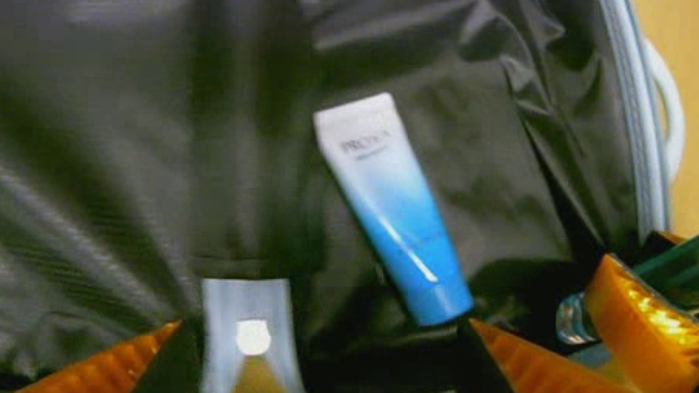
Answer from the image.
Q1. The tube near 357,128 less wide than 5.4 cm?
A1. yes

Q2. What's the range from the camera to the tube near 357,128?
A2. around 23.9 cm

